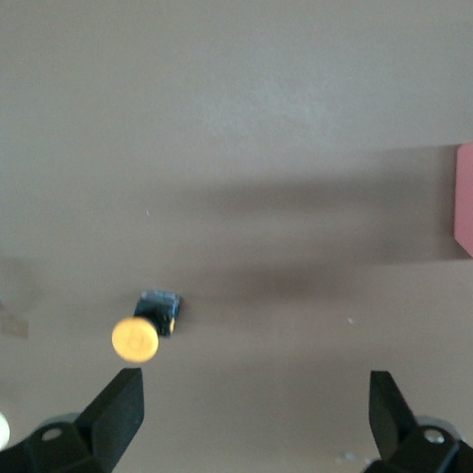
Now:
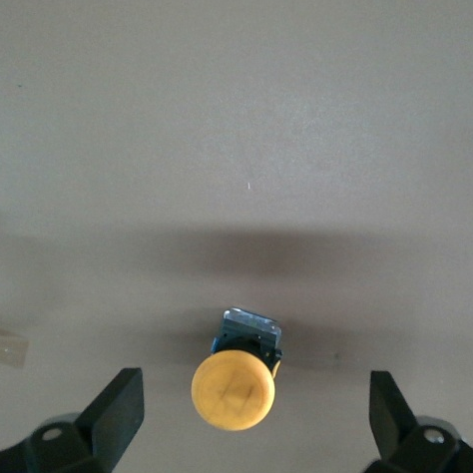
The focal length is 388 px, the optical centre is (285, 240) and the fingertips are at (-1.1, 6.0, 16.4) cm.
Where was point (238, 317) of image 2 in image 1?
[151, 295]
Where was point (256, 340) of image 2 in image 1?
[155, 312]
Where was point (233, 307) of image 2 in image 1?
[149, 288]
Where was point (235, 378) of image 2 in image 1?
[132, 334]
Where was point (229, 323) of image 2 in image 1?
[141, 301]
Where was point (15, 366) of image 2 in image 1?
[23, 338]
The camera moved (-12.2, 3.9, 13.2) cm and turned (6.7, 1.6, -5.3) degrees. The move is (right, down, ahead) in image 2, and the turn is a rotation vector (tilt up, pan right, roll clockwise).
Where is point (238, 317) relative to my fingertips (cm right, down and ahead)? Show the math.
Match in image 1: (151, 295)
Lens distortion: small
Corrected for the turn = (151, 295) rotated by (-6.7, -1.6, 5.3) degrees = (129, 329)
Disparity in x = 129 - 238 = -109 px
Pixels from centre = 129 - 285 = -156 px
Depth = (focal length · move right - pixels from centre · move ahead) / disparity = (388 · (-12.2) - (-156) · 13.2) / (-109) = (-4733.6 - (-2059.2)) / (-109) = -2674.4 / (-109) = 24.5 cm
Right of the camera = (x - centre x) · depth / focal length = (238 - 285) · 24.5 / 388 = -3.0 cm
Down from the camera = (y - centre y) · depth / focal length = (317 - 240) · 24.5 / 388 = 4.9 cm
From the fingertips = (right, down, depth) - fingertips = (-3.0, 4.9, 24.5) - (-1.1, 6.0, 16.4) = (-1.9, -1.1, 8.1) cm
Would the fingertips close on that exact spot? no
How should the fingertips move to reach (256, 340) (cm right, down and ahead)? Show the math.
Match in image 1: (155, 312)
Lens distortion: small
Corrected for the turn = (155, 312) rotated by (-6.7, -1.6, 5.3) degrees = (131, 348)
Disparity in x = 131 - 256 = -125 px
Pixels from centre = 131 - 285 = -154 px
Depth = (focal length · move right - pixels from centre · move ahead) / disparity = (388 · (-12.2) - (-154) · 13.2) / (-125) = (-4733.6 - (-2032.8)) / (-125) = -2700.8 / (-125) = 21.6 cm
Right of the camera = (x - centre x) · depth / focal length = (256 - 285) · 21.6 / 388 = -1.6 cm
Down from the camera = (y - centre y) · depth / focal length = (340 - 240) · 21.6 / 388 = 5.6 cm
From the fingertips = (right, down, depth) - fingertips = (-1.6, 5.6, 21.6) - (-1.1, 6.0, 16.4) = (-0.5, -0.4, 5.2) cm
Would the fingertips close on that exact spot? no
